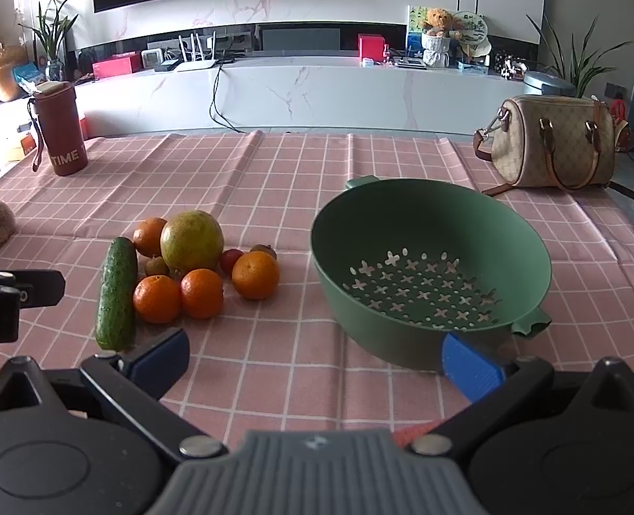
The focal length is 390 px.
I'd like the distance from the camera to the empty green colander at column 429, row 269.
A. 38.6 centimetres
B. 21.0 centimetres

A

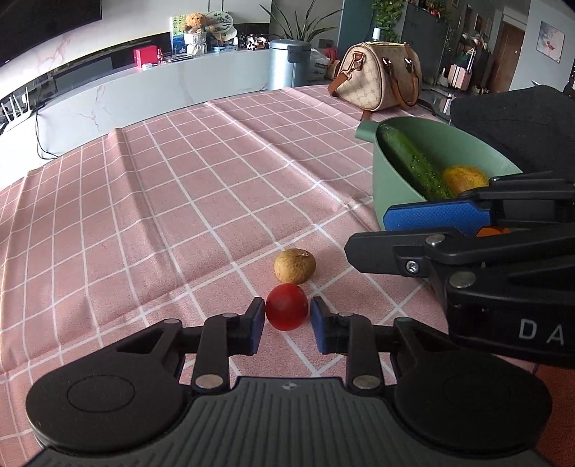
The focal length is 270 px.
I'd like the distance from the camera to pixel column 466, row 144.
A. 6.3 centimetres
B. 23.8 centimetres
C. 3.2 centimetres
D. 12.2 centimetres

B

